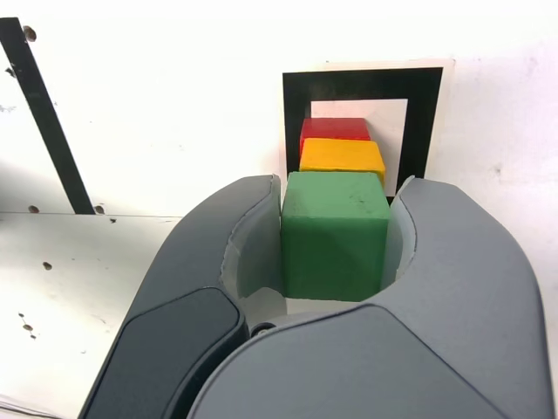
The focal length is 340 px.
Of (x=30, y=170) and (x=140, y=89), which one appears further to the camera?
(x=30, y=170)

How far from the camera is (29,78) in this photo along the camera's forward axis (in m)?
0.24

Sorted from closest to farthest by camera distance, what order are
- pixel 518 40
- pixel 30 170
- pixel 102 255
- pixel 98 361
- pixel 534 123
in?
pixel 518 40 < pixel 534 123 < pixel 30 170 < pixel 102 255 < pixel 98 361

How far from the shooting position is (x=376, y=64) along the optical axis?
208 millimetres

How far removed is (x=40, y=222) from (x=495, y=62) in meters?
0.38

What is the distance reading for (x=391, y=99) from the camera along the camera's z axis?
217 millimetres

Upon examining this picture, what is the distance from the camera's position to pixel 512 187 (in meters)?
0.24

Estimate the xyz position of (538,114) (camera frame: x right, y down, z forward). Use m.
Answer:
(0.164, -0.060, 0.211)

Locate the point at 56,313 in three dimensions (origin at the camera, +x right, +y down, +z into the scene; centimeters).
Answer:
(-24.5, 11.5, 37.5)

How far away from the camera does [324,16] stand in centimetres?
19.8

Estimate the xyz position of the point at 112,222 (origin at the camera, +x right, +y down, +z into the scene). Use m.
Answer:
(-0.143, 0.011, 0.297)

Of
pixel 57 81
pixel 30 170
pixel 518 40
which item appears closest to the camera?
pixel 518 40

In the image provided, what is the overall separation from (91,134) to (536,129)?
309 mm

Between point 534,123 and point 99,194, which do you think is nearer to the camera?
point 534,123

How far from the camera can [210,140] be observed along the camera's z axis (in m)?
0.25

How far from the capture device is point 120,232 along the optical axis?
0.992 feet

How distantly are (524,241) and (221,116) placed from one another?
245mm

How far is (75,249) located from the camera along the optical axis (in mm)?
320

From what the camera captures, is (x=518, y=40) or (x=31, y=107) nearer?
(x=518, y=40)

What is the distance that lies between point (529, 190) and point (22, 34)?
36.2 cm

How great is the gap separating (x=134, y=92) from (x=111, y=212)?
0.11 meters

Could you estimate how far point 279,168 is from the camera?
25.1cm

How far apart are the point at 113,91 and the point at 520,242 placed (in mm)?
321
